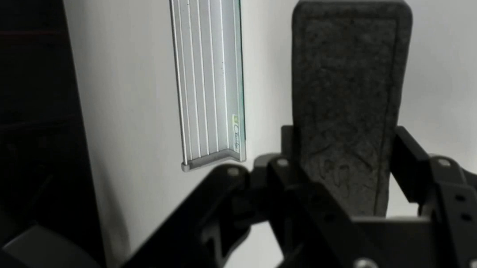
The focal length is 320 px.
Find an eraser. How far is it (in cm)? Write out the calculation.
Location: (350, 73)
Opposite edges: (292, 102), (398, 107)
Span in the image = √((398 − 292)² + (107 − 102)²) = 106 px
Physical span ≈ 4.7 cm
Distance from the camera = focal length × physical span / span in the image = 320 × 4.7 / 106 = 14.2 cm
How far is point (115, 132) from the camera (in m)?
0.872
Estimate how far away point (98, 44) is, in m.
0.842
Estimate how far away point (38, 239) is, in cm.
67.6
